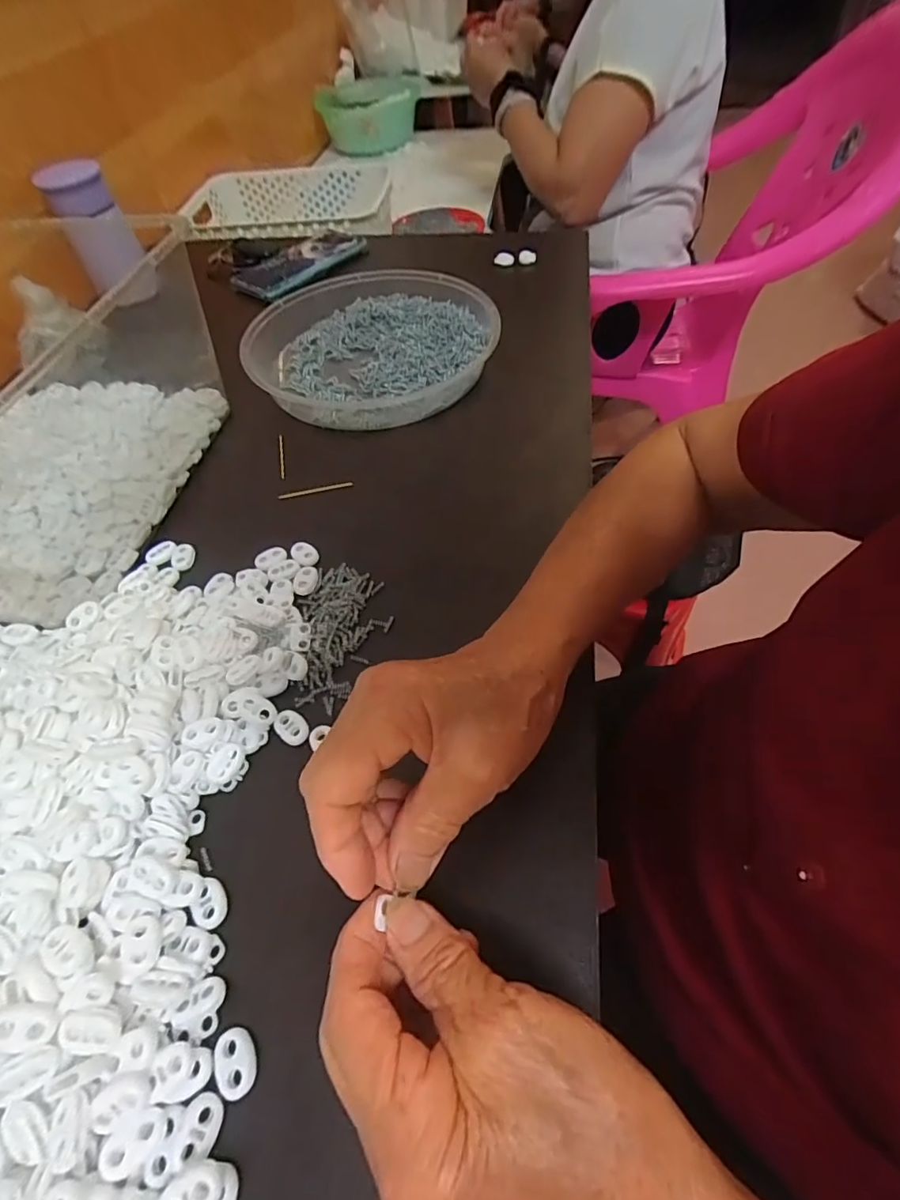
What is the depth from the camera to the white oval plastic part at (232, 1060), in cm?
21.2
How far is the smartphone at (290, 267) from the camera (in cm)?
64.2
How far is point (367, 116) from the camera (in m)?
1.22
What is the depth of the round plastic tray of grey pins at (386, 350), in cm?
49.8
